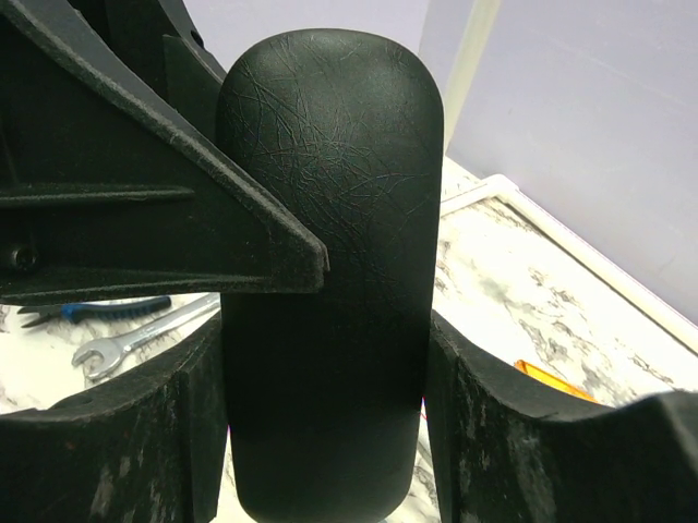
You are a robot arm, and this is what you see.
How far from point [524, 50] is the black oval case at pixel [327, 163]?
Answer: 0.633 meters.
How long would a straight line from point [244, 259] to point [19, 276] be?
Answer: 0.053 meters.
What depth would a depth sensor at the camera report for the black oval case at pixel [327, 163]?
Answer: 0.104 meters.
Determine whether point [304, 448] is located at a distance greater than 0.09 meters from the camera. Write 1 for yes and 0 for no.
Answer: 1
Nearer to camera: point [524, 50], or point [19, 276]?
Answer: Point [19, 276].
Quick one: depth of point [274, 266]?
Answer: 0.099 meters.
What's the distance to point [120, 202] from the camera position?
Answer: 0.095 meters.
